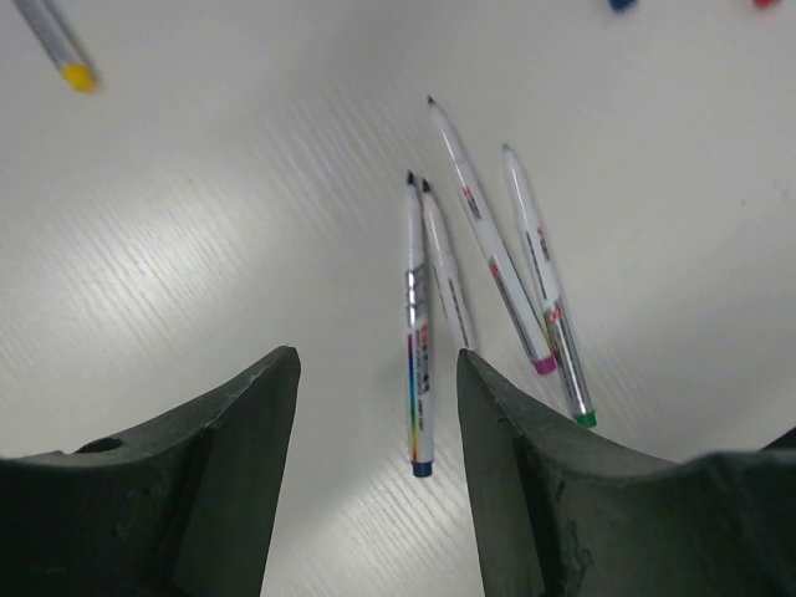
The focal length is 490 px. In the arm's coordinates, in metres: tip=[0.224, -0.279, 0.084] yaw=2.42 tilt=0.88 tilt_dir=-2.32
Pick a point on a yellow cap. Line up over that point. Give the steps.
Yellow cap: at (78, 77)
Where the gripper would land: (397, 345)
Gap right in the image ≈ -0.140 m
Gap up in the image ≈ 0.118 m
Image right, in the arm's axes = (cos(yaw), sin(yaw)) = (cos(2.42), sin(2.42)) = (-0.751, 0.661)
Image up, in the arm's axes = (-sin(yaw), cos(yaw)) = (-0.661, -0.751)
Move = gap right × image right + gap up × image up = -0.140 × (-0.751, 0.661) + 0.118 × (-0.661, -0.751) = (0.027, -0.181) m
Target = tip + move = (0.224, -0.279) + (0.027, -0.181) = (0.251, -0.460) m
Distance to move = √(0.027² + (-0.181)²) = 0.183 m
Lined up before moving (within 0.02 m)? 0.183 ≥ 0.02, so no
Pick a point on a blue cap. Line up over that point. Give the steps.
Blue cap: at (421, 469)
Where the gripper would land: (397, 345)
Gap right in the image ≈ 0.011 m
Gap up in the image ≈ -0.055 m
Image right, in the arm's axes = (cos(yaw), sin(yaw)) = (cos(2.42), sin(2.42)) = (-0.751, 0.661)
Image up, in the arm's axes = (-sin(yaw), cos(yaw)) = (-0.661, -0.751)
Move = gap right × image right + gap up × image up = 0.011 × (-0.751, 0.661) + (-0.055) × (-0.661, -0.751) = (0.028, 0.049) m
Target = tip + move = (0.224, -0.279) + (0.028, 0.049) = (0.252, -0.230) m
Distance to move = √(0.028² + 0.049²) = 0.056 m
Lined up before moving (within 0.02 m)? 0.056 ≥ 0.02, so no
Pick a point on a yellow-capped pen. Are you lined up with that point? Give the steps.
Yellow-capped pen: at (45, 24)
Where the gripper would land: (397, 345)
Gap right in the image ≈ -0.155 m
Gap up in the image ≈ 0.141 m
Image right, in the arm's axes = (cos(yaw), sin(yaw)) = (cos(2.42), sin(2.42)) = (-0.751, 0.661)
Image up, in the arm's axes = (-sin(yaw), cos(yaw)) = (-0.661, -0.751)
Move = gap right × image right + gap up × image up = -0.155 × (-0.751, 0.661) + 0.141 × (-0.661, -0.751) = (0.023, -0.208) m
Target = tip + move = (0.224, -0.279) + (0.023, -0.208) = (0.247, -0.487) m
Distance to move = √(0.023² + (-0.208)²) = 0.209 m
Lined up (within 0.02 m)? 0.209 ≥ 0.02, so no
